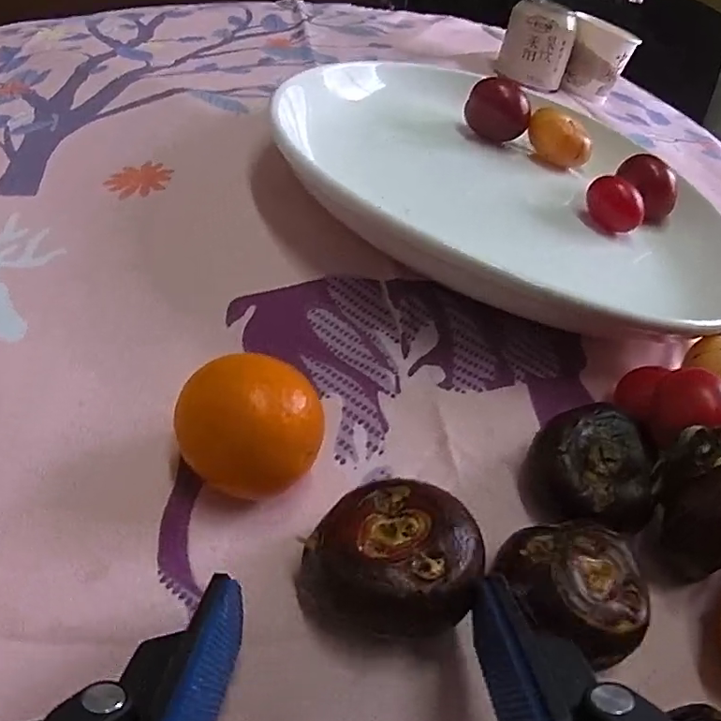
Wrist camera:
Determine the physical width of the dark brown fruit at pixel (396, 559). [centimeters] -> ~4.1 centimetres.
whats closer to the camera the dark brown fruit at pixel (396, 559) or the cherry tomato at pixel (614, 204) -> The dark brown fruit.
